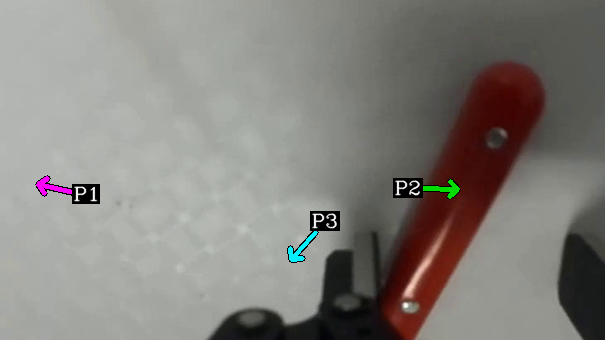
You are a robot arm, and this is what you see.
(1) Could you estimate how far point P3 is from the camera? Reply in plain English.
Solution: I'd say 16.8 cm.
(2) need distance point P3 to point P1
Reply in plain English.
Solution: I get 6.9 cm.
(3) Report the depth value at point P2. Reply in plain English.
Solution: Approximately 14.7 cm.
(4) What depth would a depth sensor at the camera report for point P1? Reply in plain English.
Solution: I'd estimate 16.7 cm.
